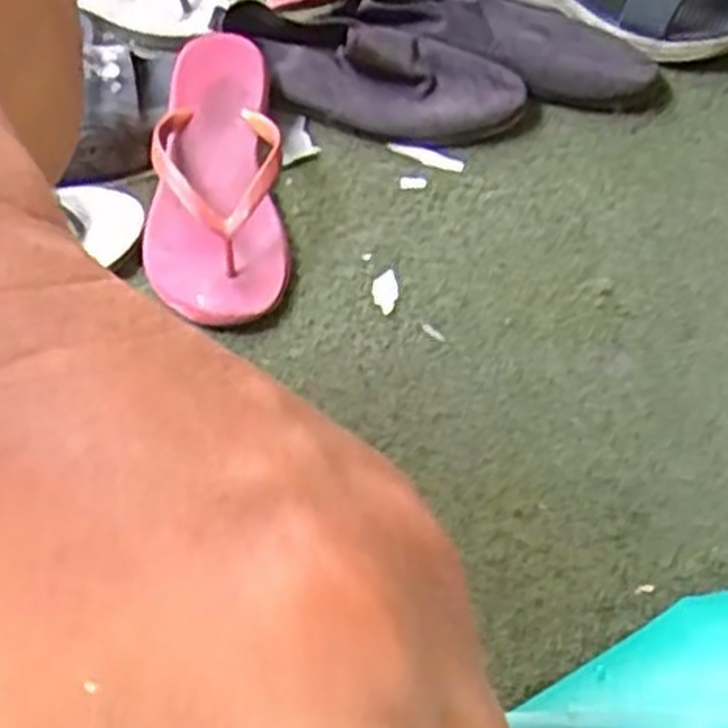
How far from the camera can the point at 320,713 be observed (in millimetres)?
99

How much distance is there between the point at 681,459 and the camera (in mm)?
569

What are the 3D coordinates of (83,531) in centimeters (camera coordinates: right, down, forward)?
(-3.1, 1.9, 10.6)

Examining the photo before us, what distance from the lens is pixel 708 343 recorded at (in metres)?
0.63

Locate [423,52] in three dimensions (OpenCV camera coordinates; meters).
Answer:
(0.045, -0.242, 0.788)

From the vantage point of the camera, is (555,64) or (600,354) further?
(555,64)

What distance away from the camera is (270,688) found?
0.326 ft

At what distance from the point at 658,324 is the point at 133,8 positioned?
52.9 centimetres

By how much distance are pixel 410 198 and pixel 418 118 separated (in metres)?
0.08

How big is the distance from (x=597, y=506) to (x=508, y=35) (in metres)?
0.41

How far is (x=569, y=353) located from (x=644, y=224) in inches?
5.20

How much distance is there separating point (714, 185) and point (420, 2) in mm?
273

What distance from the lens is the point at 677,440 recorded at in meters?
0.58

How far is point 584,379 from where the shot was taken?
0.61 metres

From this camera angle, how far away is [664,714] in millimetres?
412

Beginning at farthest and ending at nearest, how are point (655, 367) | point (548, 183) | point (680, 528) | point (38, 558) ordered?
point (548, 183) → point (655, 367) → point (680, 528) → point (38, 558)

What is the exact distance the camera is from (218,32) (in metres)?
0.78

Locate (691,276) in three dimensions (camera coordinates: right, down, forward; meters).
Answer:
(0.217, -0.057, 0.667)

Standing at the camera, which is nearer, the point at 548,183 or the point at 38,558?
the point at 38,558

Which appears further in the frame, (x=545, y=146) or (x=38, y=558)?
(x=545, y=146)

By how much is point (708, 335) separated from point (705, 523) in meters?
0.14

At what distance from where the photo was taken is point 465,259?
0.68 m

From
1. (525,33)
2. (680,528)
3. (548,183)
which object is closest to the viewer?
(680,528)
